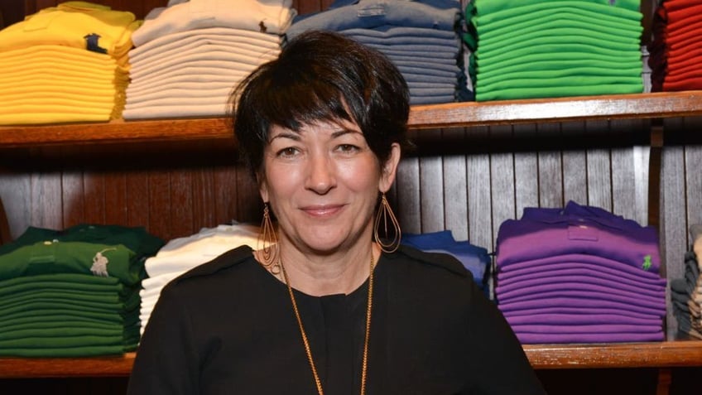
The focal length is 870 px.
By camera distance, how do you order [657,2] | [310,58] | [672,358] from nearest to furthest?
[310,58] < [672,358] < [657,2]

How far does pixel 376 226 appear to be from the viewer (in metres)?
1.52

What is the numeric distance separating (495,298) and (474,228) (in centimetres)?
28

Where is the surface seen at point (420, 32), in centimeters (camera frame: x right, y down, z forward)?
(13, -31, 166)

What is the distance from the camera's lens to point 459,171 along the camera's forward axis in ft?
6.70

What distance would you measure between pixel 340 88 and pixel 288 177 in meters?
0.15

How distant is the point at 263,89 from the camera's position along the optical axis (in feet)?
4.42

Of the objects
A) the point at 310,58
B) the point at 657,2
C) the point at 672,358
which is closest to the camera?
the point at 310,58

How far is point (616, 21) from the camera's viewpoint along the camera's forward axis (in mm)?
1619

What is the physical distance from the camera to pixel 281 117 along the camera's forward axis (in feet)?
4.25

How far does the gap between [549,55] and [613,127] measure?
46 cm

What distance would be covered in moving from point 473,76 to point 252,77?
53 cm

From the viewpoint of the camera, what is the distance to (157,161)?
2.13 metres

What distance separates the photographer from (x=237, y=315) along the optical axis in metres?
1.35

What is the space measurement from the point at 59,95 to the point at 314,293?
72 centimetres

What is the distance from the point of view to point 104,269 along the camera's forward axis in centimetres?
171

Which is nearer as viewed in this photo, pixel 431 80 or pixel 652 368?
pixel 431 80

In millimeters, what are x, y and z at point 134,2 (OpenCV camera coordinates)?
(-528, -475, 2133)

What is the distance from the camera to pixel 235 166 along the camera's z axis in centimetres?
211

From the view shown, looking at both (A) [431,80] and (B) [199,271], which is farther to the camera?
(A) [431,80]

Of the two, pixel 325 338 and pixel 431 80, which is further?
pixel 431 80

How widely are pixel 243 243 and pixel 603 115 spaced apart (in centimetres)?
74

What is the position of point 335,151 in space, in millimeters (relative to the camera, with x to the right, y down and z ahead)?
(-23, -68, 1305)
